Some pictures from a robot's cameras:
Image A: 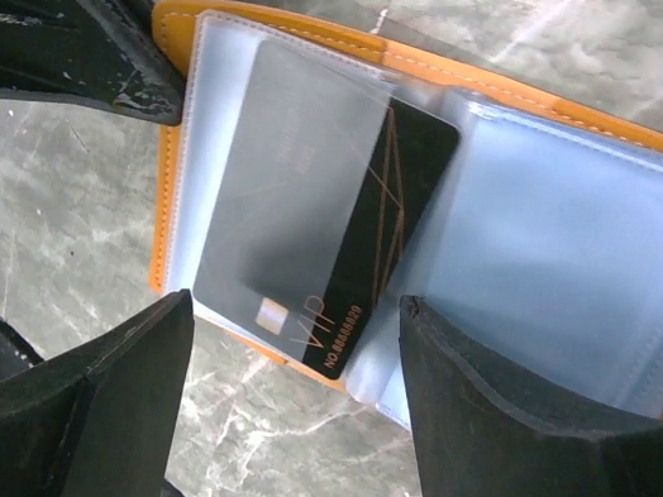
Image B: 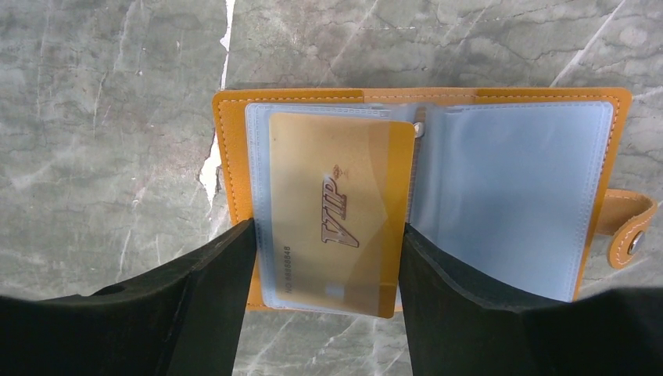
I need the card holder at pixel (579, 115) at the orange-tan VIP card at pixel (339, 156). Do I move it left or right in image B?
left
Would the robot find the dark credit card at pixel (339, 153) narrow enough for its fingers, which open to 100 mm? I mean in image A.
yes
